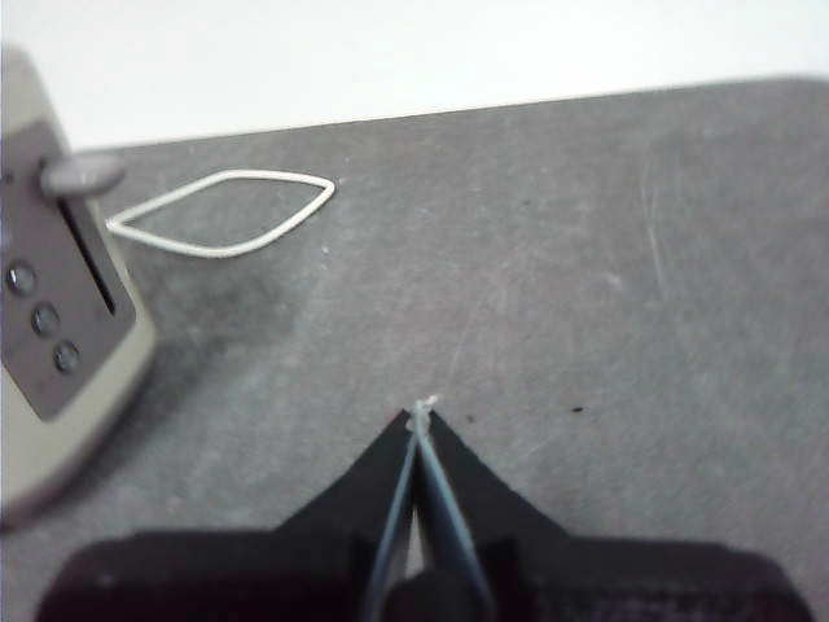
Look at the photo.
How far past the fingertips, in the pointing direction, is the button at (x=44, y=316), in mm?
131 millimeters

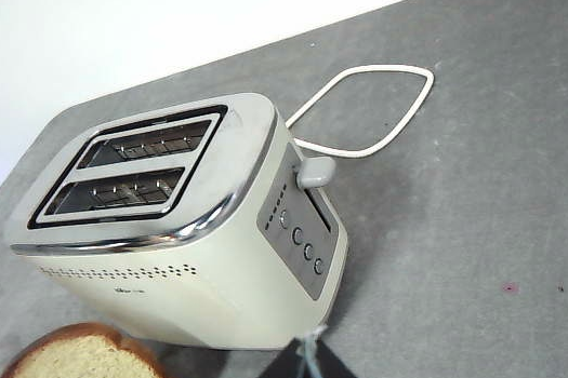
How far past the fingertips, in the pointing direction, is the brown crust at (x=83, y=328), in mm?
234 millimeters

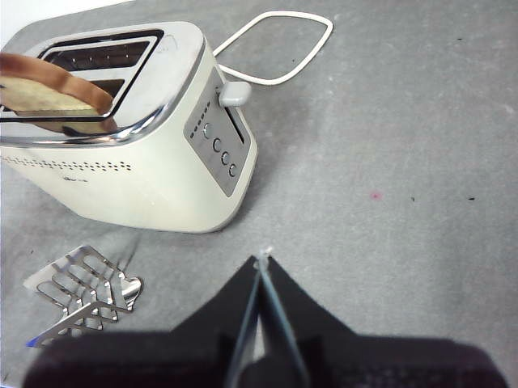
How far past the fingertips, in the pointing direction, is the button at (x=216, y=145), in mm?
240 millimeters

